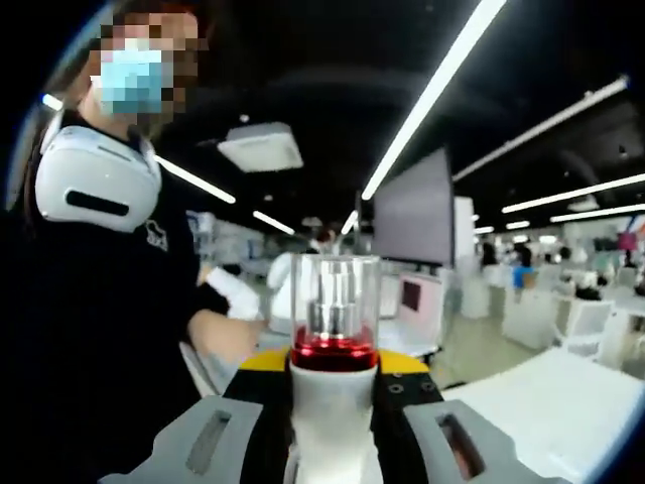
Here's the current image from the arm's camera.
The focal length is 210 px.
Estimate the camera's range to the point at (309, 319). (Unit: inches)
It's 3.1 inches away.
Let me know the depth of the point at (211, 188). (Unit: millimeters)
About 3875 millimeters.
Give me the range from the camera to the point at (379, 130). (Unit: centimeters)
Estimated at 245.1 centimeters.
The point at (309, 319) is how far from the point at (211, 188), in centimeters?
Straight line: 483.1 centimeters.
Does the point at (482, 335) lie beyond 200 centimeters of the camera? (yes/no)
Yes
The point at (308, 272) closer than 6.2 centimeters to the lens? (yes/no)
No
